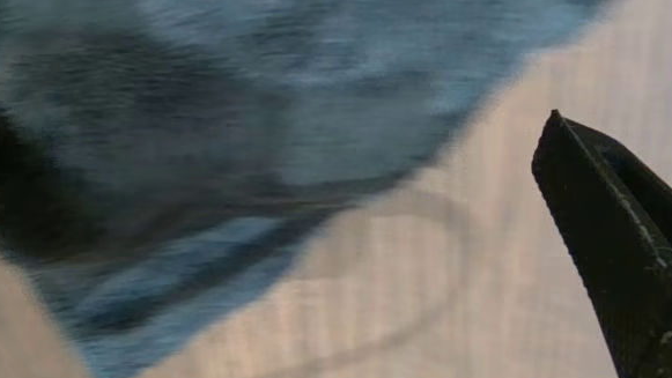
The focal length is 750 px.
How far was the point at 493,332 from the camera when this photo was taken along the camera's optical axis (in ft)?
0.866

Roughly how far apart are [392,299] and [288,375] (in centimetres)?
4.1

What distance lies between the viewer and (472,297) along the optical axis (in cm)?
25.1

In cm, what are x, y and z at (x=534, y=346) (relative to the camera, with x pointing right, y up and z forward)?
(6.7, -5.4, 27.5)

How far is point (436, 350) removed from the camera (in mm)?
259

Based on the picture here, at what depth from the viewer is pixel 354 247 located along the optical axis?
8.76 inches

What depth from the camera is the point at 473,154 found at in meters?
0.221

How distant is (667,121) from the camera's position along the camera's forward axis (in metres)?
0.243

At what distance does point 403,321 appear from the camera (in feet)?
0.807

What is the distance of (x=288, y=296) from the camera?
0.225 m

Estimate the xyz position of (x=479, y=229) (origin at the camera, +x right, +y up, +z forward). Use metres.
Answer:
(0.041, -0.012, 0.236)

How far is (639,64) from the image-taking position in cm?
22.6

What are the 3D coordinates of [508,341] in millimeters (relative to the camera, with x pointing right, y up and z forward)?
(57, -52, 269)
